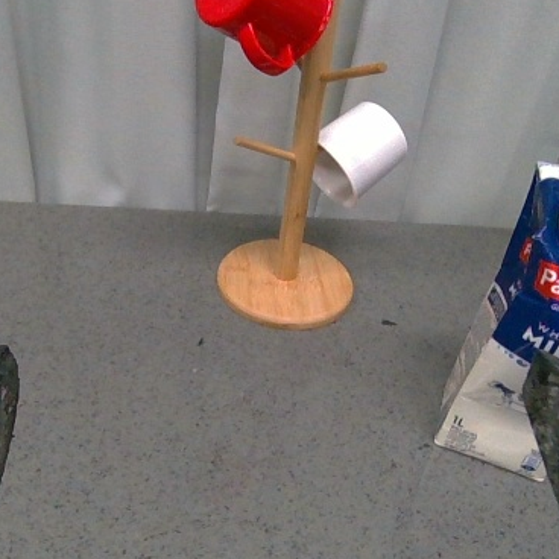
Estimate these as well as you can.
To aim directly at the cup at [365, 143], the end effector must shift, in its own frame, down.
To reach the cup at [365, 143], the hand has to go right.
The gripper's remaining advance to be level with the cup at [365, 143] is 16.0 in.
